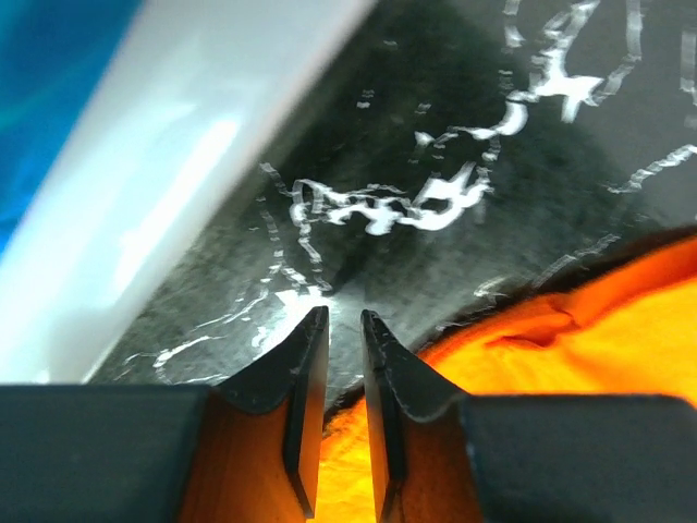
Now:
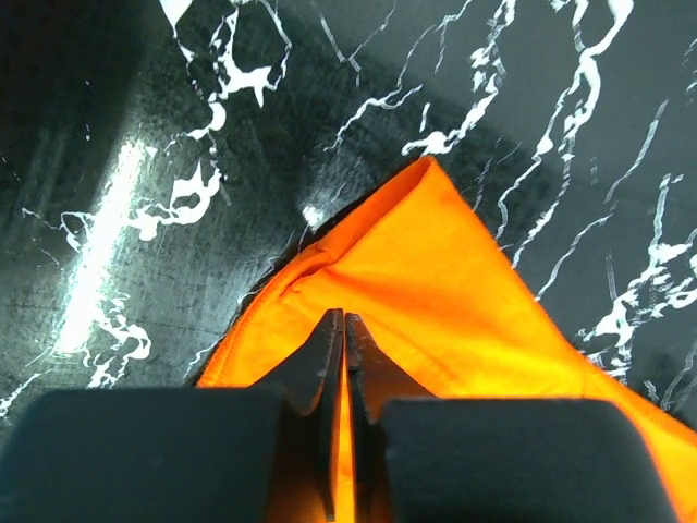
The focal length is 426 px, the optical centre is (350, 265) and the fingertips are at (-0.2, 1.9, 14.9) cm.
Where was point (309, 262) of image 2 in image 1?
[542, 319]
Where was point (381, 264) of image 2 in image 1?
[624, 346]
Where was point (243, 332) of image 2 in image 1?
[435, 366]
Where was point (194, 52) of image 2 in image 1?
[525, 39]
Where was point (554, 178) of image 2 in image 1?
out of view
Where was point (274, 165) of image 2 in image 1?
[549, 193]
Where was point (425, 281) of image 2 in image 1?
[660, 379]
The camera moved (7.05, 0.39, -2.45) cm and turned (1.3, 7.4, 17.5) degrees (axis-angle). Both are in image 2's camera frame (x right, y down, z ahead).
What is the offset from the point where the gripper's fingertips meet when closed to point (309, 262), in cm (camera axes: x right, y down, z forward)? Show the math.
Same point in image 1: (542, 319)
Lens distortion: small
Corrected for the turn = (542, 319) rotated by (-1.3, -7.4, -17.5) degrees = (488, 276)
Disparity in x = 488 - 309 = 179 px
Pixels from centre = 488 - 350 = 138 px
Depth = (focal length * move right - pixels from centre * move ahead) / disparity = (426 * 7.05 - 138 * (-2.45)) / 179 = (3003.3 - (-338.1)) / 179 = 3341.4 / 179 = 18.7 cm
Right of the camera = (x - centre x) * depth / focal length = (309 - 350) * 18.7 / 426 = -1.8 cm
Down from the camera = (y - centre y) * depth / focal length = (262 - 265) * 18.7 / 426 = -0.1 cm
From the fingertips = (right, down, depth) - fingertips = (-1.8, -0.1, 18.7) - (-0.2, 1.9, 14.9) = (-1.6, -2.0, 3.8) cm
If I closed now, would that point be between the fingertips? no
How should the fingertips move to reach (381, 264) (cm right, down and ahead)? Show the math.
Same point in image 1: (624, 346)
Lens distortion: small
Corrected for the turn = (624, 346) rotated by (-1.3, -7.4, -17.5) degrees = (565, 277)
Disparity in x = 565 - 381 = 184 px
Pixels from centre = 565 - 350 = 215 px
Depth = (focal length * move right - pixels from centre * move ahead) / disparity = (426 * 7.05 - 215 * (-2.45)) / 184 = (3003.3 - (-526.75)) / 184 = 3530.05 / 184 = 19.2 cm
Right of the camera = (x - centre x) * depth / focal length = (381 - 350) * 19.2 / 426 = 1.4 cm
Down from the camera = (y - centre y) * depth / focal length = (264 - 265) * 19.2 / 426 = 0.0 cm
From the fingertips = (right, down, depth) - fingertips = (1.4, 0.0, 19.2) - (-0.2, 1.9, 14.9) = (1.6, -1.9, 4.3) cm
If I closed now, would that point be between the fingertips? no
